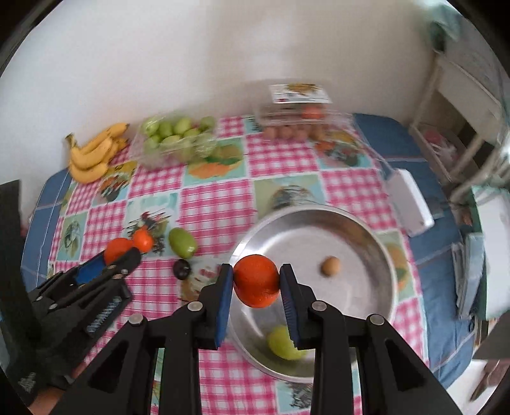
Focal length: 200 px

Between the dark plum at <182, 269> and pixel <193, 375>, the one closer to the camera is pixel <193, 375>.
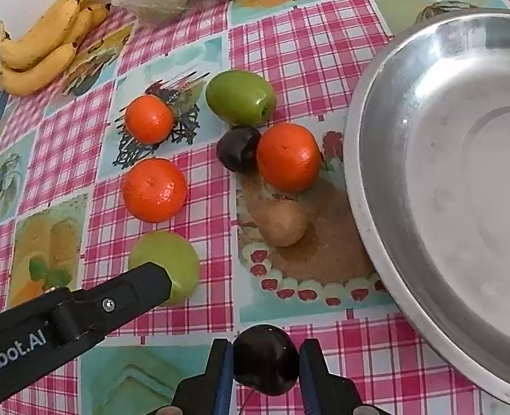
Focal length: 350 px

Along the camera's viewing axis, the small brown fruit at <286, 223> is 168 millimeters out.
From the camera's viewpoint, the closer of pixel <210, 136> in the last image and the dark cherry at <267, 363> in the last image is the dark cherry at <267, 363> in the last image.
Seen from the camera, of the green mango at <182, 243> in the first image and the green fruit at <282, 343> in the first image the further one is the green mango.
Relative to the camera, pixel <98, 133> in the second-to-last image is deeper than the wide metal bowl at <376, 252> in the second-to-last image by 136 millimeters.
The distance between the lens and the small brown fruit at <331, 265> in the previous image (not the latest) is 241 millimeters.
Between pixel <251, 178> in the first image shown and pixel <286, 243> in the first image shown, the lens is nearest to pixel <286, 243> in the first image shown.
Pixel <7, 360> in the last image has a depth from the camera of 57 millimeters.
